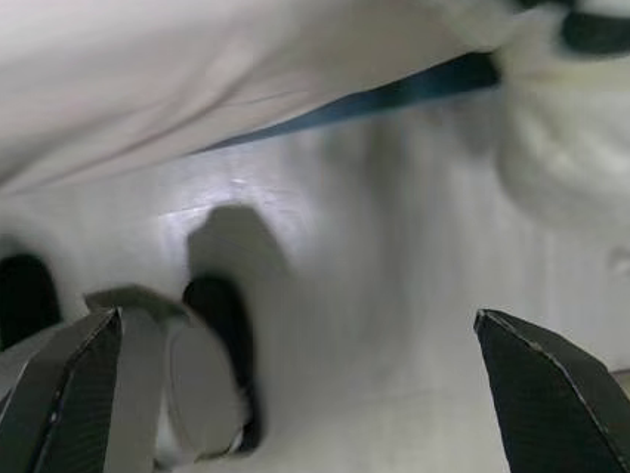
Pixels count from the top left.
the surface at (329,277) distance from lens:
633 mm
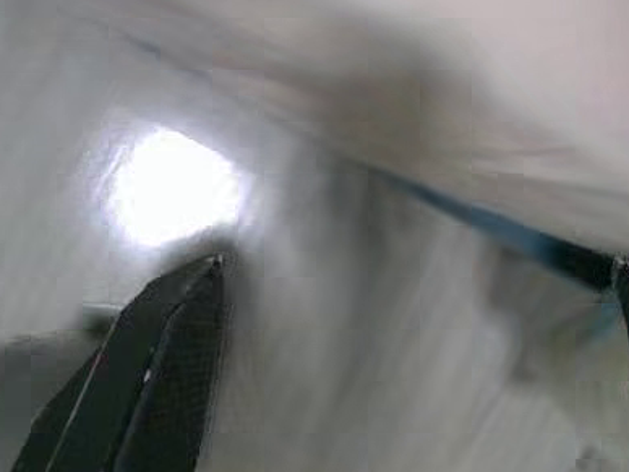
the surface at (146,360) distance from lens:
82 mm
